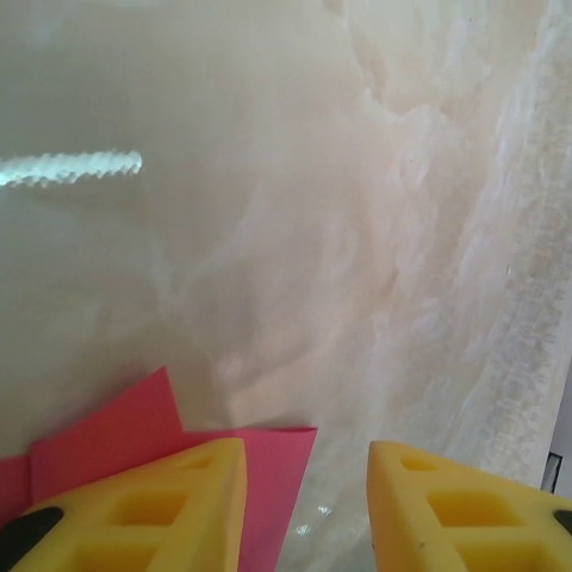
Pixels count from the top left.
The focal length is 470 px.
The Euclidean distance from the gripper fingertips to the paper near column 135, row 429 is 3cm.
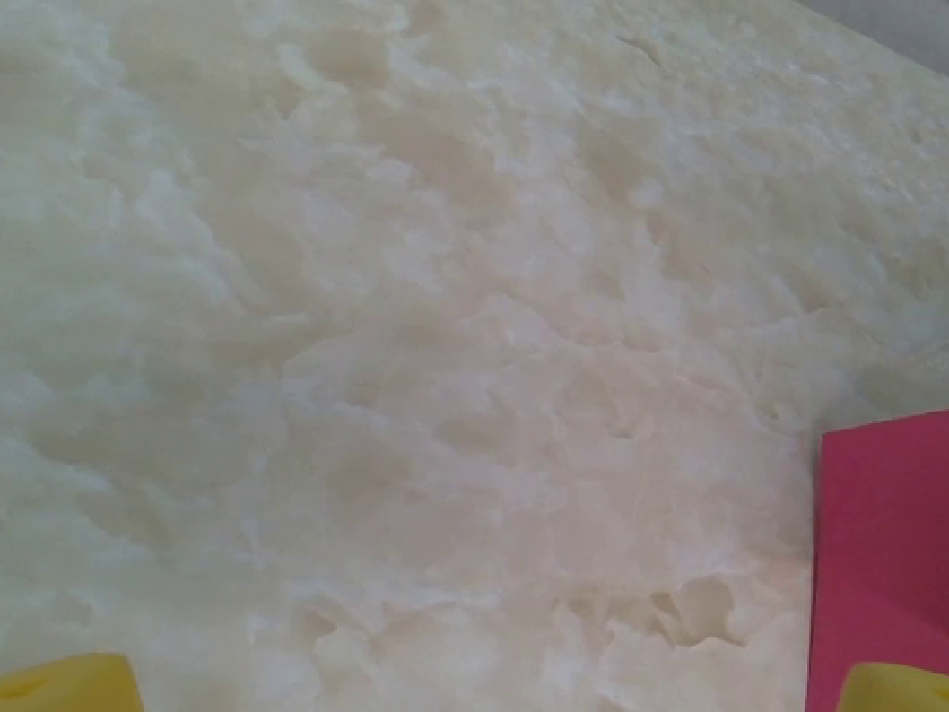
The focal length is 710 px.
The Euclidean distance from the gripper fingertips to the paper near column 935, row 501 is 26cm.
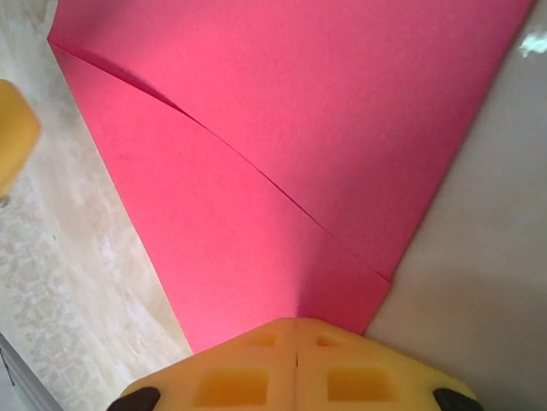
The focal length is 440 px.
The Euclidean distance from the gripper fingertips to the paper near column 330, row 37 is 6cm.
